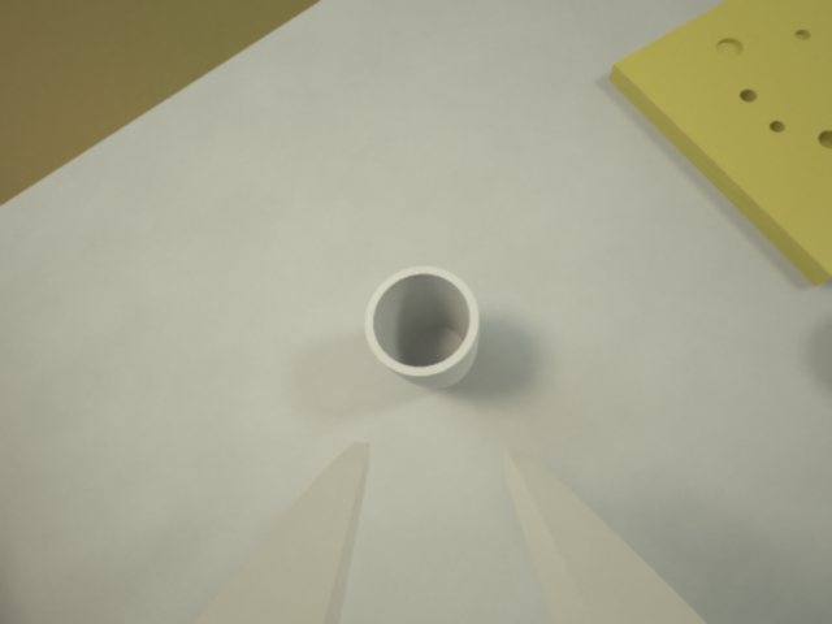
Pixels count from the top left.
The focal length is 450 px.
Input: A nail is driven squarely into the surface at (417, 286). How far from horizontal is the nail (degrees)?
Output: approximately 1°
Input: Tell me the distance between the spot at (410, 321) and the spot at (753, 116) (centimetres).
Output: approximately 24.9 centimetres
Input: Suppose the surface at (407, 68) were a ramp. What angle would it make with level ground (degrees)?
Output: approximately 0°
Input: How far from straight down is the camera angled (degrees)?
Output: approximately 21°
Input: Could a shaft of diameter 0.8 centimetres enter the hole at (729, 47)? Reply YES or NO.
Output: YES
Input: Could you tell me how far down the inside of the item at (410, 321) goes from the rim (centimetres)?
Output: approximately 6.8 centimetres
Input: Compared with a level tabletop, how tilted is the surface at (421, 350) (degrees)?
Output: approximately 0°
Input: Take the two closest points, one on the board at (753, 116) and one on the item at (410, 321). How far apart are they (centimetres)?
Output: approximately 18.1 centimetres
